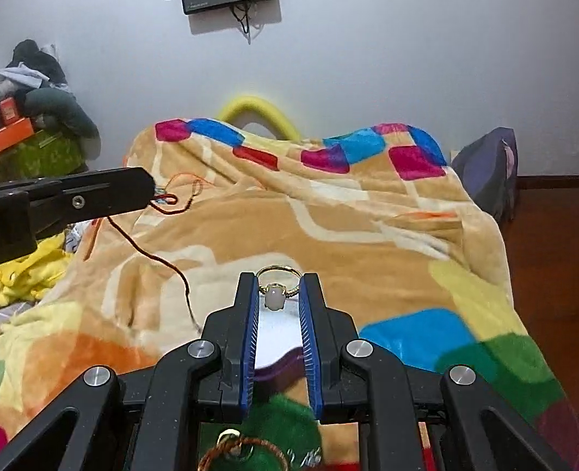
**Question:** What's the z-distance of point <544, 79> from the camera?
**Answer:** approximately 1.14 m

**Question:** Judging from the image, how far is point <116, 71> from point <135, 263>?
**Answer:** approximately 1.47 m

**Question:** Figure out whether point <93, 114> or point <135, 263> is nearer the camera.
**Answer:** point <135, 263>

